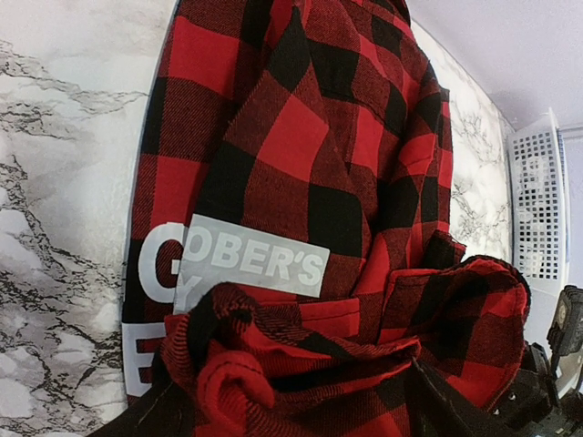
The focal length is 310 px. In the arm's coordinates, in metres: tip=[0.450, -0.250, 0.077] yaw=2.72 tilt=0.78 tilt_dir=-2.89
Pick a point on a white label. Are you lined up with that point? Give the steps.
White label: at (223, 252)
Where the gripper would land if lowered straight down: (218, 332)
Error right in the picture ≈ 0.000 m
Error up in the picture ≈ 0.043 m
Picture right, in the arm's axes = (cos(yaw), sin(yaw)) = (cos(2.72), sin(2.72)) = (-0.912, 0.409)
Picture up, in the arm's axes = (-sin(yaw), cos(yaw)) = (-0.409, -0.912)
Move = error right * picture right + error up * picture up = 0.000 * (-0.912, 0.409) + 0.043 * (-0.409, -0.912) = (-0.018, -0.039) m
Target = tip + move = (0.450, -0.250) + (-0.018, -0.039) = (0.432, -0.289) m
Distance to move = sqrt((-0.018)^2 + (-0.039)^2) = 0.043 m
Lined up (within 0.02 m)? 0.043 >= 0.02, so no
